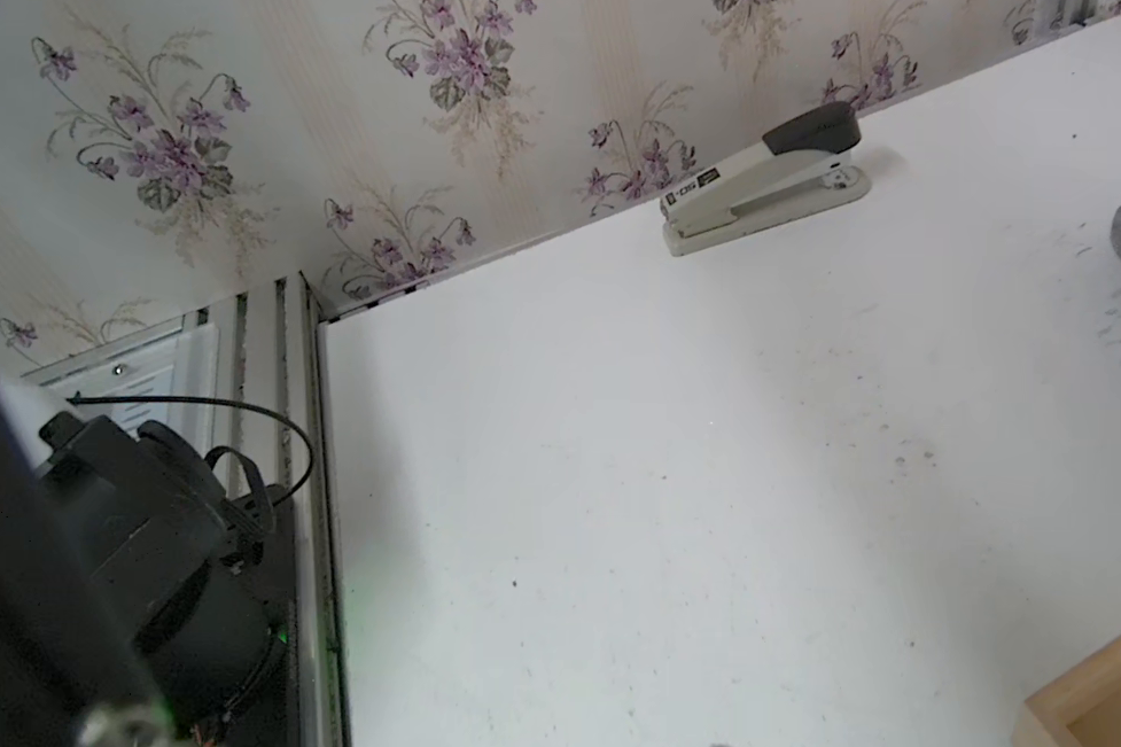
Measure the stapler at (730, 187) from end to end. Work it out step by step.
Actual size ≈ 14.3 cm
Opposite edges: (660, 210), (856, 147)
Size in the image = √((856 − 660)² + (210 − 147)²) = 206 px
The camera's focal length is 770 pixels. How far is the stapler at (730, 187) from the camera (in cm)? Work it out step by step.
Distance from the camera = focal length × actual size / size in the image = 770 × 14.3 / 206 = 53.5 cm
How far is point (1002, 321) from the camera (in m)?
0.458
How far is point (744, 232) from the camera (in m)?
0.552
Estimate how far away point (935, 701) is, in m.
0.320
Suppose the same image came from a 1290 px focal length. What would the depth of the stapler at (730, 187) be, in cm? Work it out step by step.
Distance from the camera = focal length × actual size / size in the image = 1290 × 14.3 / 206 = 89.5 cm
